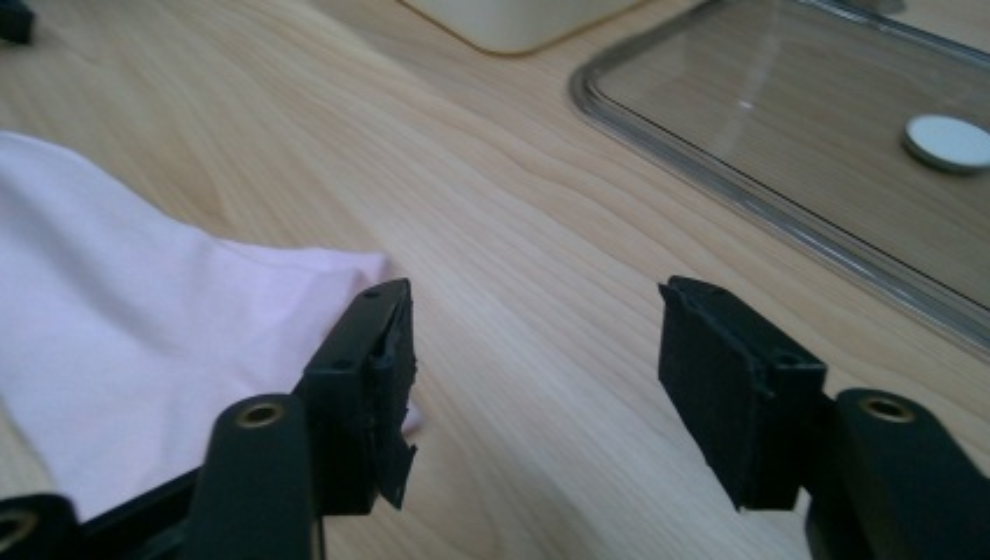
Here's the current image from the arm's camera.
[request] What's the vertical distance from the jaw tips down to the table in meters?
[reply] 0.048
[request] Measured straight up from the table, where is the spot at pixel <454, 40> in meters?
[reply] 0.000
